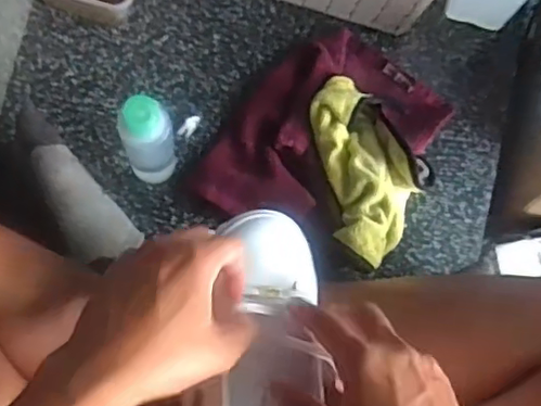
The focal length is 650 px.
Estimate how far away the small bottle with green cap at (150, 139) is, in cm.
58.3
